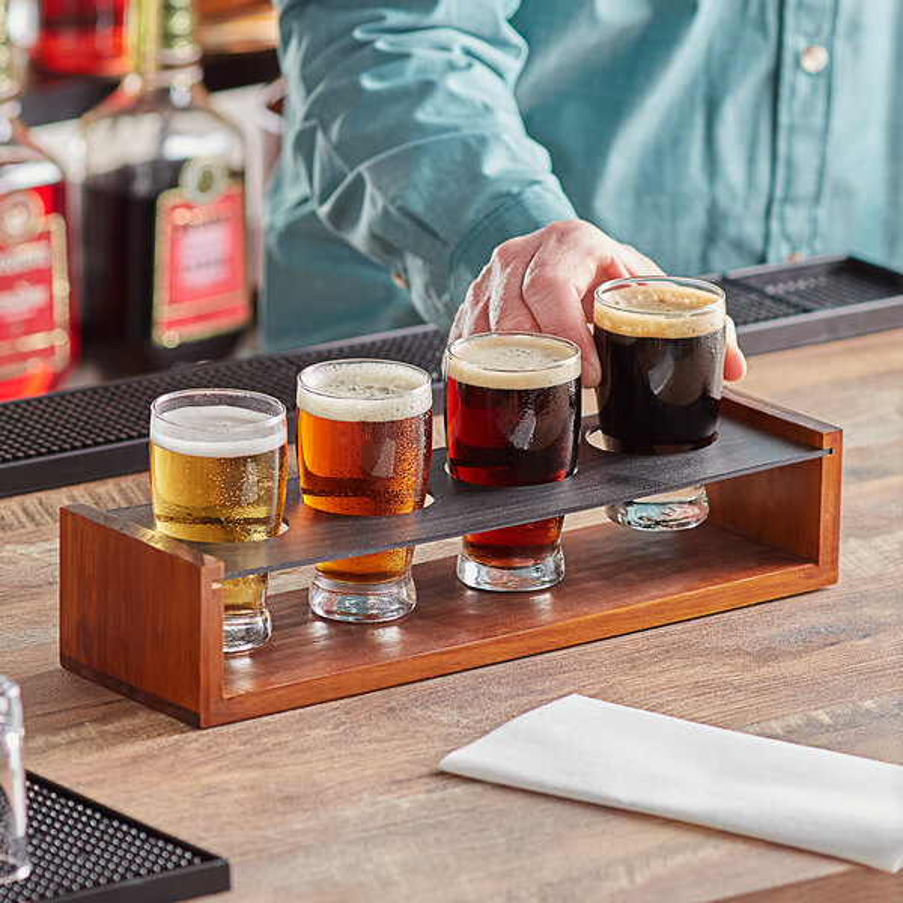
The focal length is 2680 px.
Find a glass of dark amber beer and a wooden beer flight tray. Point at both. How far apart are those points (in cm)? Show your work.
Glass of dark amber beer: pixel (512, 444), depth ≈ 125.7 cm
Wooden beer flight tray: pixel (452, 626), depth ≈ 125.6 cm
Difference across the image ≈ 9.0 cm
Depth difference = 125.7 - 125.6 = 0.1 cm
Total distance = √(difference across the image² + depth difference²) = √(9.0² + 0.1²) = 9.0 cm
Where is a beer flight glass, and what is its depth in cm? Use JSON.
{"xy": [223, 485], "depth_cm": 118.4}
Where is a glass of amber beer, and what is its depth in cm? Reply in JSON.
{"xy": [364, 473], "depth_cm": 122.2}
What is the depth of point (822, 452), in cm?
130.9
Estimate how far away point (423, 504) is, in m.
1.250
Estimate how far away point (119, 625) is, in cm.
119.6
